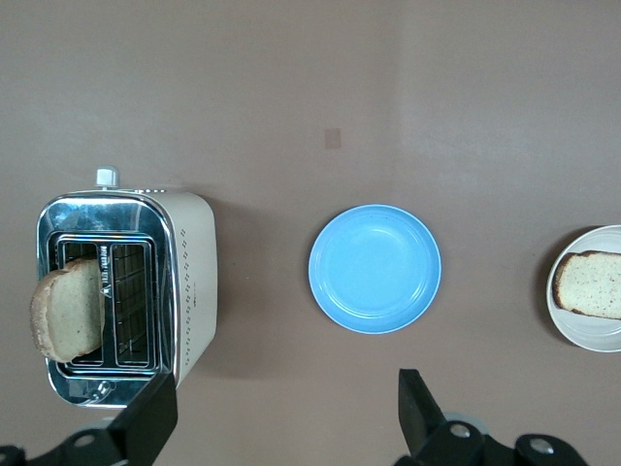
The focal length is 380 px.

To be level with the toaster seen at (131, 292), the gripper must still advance 10.6 inches.
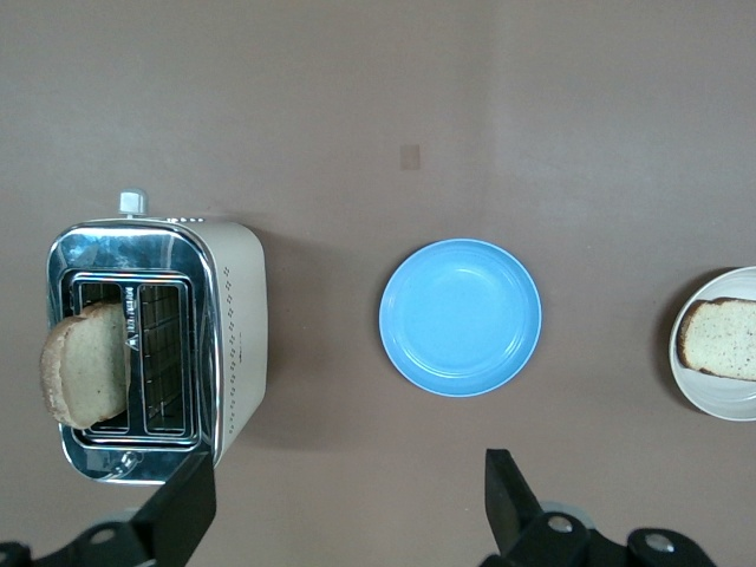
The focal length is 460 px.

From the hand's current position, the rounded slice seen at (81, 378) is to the left.
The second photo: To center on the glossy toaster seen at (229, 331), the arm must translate left.
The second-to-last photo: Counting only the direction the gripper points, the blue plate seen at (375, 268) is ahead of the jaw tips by 16.4 inches.
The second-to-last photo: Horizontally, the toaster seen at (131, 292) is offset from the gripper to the left.
